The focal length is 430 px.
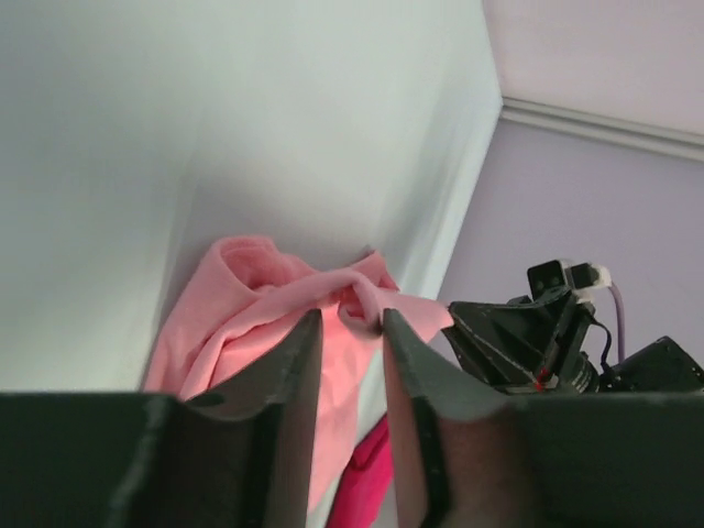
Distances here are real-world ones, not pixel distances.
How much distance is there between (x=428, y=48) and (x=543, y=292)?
9.58 inches

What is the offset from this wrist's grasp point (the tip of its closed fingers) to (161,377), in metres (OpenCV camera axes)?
(-0.067, 0.024, 0.004)

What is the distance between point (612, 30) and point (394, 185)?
0.764 feet

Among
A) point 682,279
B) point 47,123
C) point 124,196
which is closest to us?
point 47,123

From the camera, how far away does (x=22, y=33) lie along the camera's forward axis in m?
0.09

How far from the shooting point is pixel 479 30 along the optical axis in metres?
0.38

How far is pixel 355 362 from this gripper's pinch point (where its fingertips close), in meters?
0.17

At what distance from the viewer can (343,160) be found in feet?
0.76

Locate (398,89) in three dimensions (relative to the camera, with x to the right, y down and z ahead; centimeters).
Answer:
(2.9, -10.6, 26.7)

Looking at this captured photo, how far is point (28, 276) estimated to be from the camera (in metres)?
0.10

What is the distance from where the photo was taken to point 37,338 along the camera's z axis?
0.11 m

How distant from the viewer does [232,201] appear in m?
0.16

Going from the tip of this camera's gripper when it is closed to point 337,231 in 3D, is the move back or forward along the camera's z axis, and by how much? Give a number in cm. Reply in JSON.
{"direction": "forward", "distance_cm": 10.4}

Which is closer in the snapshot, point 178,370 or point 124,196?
point 124,196

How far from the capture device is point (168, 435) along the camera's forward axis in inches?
1.40

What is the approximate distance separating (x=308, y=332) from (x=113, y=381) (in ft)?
0.23

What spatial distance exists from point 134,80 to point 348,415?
0.906 ft

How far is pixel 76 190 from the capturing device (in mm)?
104

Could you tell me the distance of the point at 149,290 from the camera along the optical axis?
13.7 cm

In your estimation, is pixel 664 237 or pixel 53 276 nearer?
pixel 53 276

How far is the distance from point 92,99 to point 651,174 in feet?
2.24

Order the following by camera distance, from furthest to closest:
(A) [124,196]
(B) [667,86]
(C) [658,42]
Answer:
(B) [667,86], (C) [658,42], (A) [124,196]

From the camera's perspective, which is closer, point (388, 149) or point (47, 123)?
point (47, 123)

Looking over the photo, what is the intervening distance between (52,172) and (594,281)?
407 mm

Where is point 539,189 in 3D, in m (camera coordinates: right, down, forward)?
(0.279, -0.107, 0.640)

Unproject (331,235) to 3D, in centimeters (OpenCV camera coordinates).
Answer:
(-1.2, -1.5, 24.9)

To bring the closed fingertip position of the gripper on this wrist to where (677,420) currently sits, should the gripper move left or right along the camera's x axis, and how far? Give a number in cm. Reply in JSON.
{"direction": "right", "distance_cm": 2.7}
